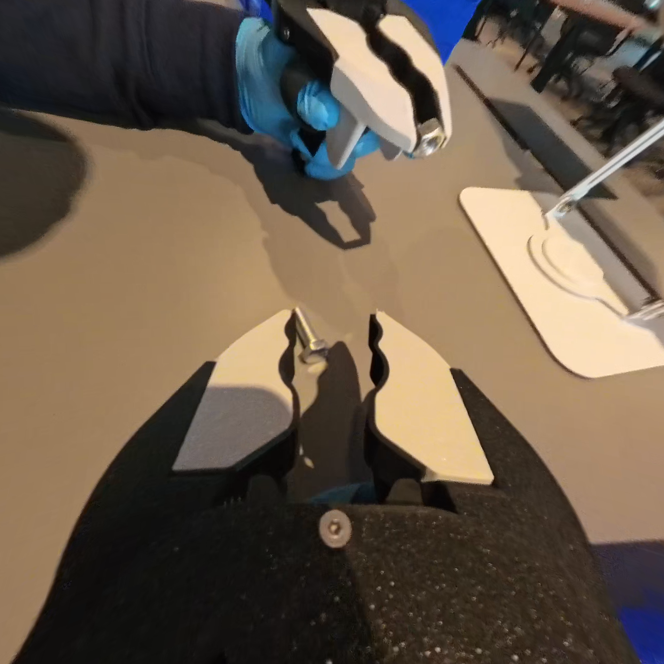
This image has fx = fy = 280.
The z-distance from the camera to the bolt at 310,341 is 17.4 cm.
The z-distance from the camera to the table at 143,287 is 17.9 cm.
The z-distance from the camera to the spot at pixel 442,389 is 8.6 cm.
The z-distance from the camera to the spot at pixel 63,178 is 20.6 cm.
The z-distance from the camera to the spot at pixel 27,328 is 15.3 cm.
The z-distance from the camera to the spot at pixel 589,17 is 156.9 cm.
